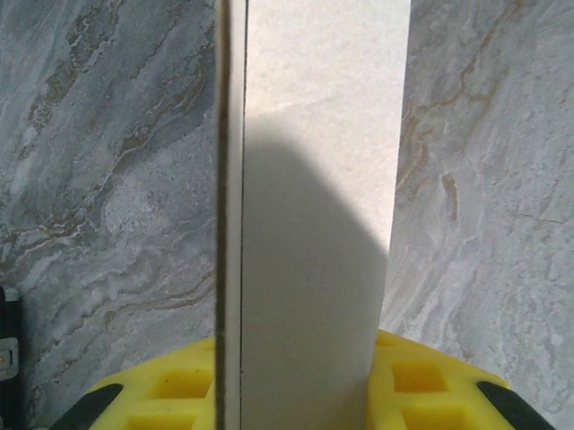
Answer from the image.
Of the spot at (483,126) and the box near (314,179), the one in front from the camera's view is the box near (314,179).
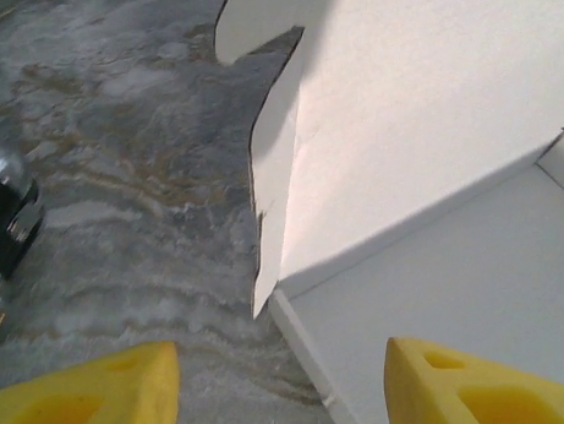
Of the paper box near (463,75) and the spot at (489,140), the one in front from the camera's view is the paper box near (463,75).
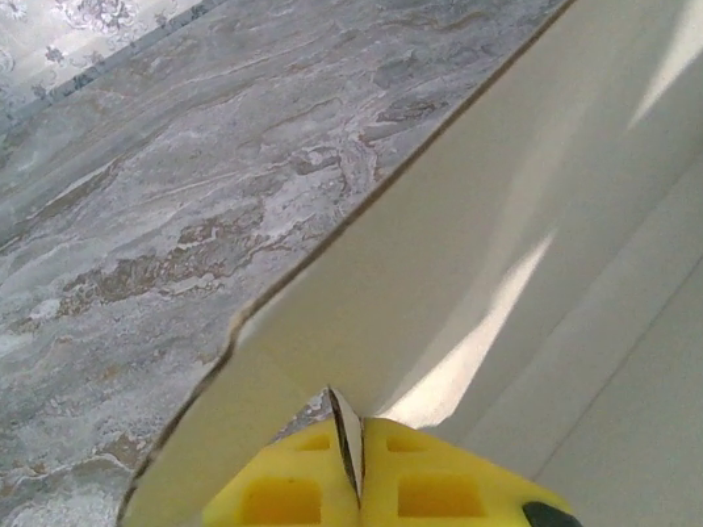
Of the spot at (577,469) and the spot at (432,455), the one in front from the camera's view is the spot at (432,455).
